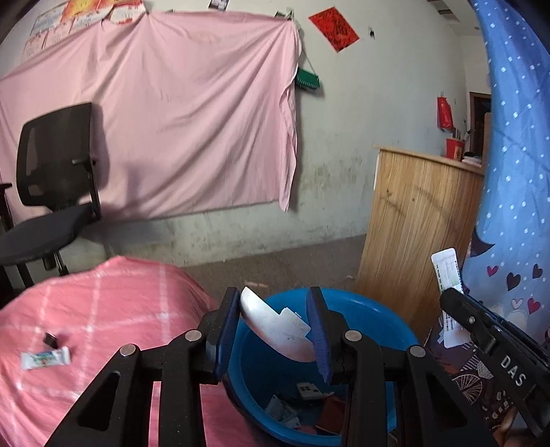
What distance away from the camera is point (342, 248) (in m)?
1.525

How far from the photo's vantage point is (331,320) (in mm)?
82

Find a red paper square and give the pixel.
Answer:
[334,28]

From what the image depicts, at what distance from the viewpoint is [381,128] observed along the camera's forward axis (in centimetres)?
147.5

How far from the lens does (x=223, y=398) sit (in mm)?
151

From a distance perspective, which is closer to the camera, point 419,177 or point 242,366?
point 242,366

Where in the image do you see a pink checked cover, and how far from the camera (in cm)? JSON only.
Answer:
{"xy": [99, 319], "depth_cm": 19.1}

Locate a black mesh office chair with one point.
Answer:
(52,184)

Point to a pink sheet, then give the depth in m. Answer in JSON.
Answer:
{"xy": [154, 123], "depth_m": 0.867}

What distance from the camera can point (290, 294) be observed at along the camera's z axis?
351 mm

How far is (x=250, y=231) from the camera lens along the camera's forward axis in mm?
1325

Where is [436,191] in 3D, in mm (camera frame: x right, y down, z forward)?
(411, -89, 455)

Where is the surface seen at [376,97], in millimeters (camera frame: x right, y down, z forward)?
(763, -962, 1362)

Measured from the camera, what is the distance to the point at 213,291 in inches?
41.33

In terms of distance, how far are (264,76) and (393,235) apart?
3.233 ft

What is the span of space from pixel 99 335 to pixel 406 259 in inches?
27.79

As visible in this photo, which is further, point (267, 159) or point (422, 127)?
point (422, 127)

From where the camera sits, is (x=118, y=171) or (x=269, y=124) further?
(x=269, y=124)

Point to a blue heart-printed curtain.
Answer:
[517,173]

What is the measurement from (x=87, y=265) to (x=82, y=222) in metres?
0.618

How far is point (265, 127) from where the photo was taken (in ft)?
3.619

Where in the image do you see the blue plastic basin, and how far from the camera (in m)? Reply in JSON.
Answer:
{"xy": [379, 319], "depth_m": 0.311}

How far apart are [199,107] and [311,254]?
43.27 inches
